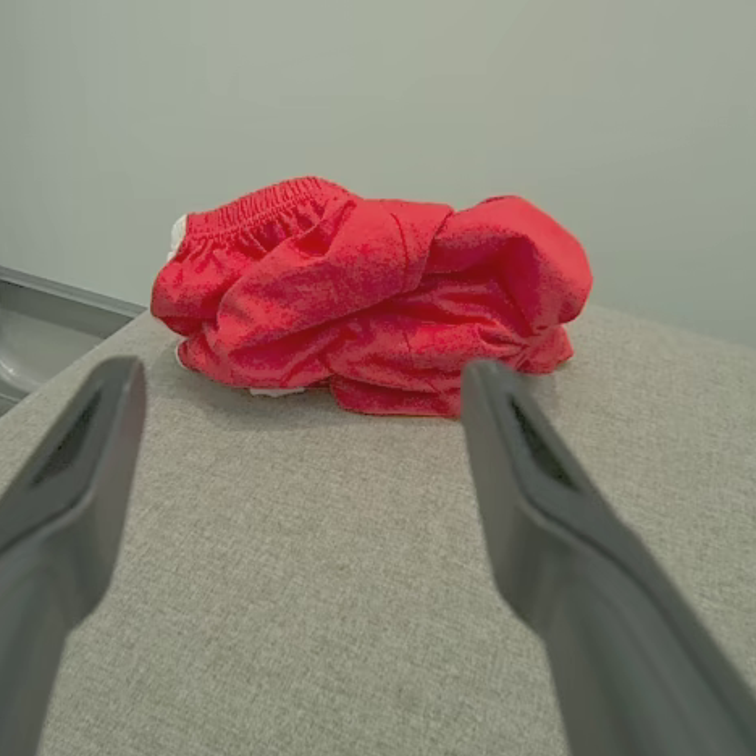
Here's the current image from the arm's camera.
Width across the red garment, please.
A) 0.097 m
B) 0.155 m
A)
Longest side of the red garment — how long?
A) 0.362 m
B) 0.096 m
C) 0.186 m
C)
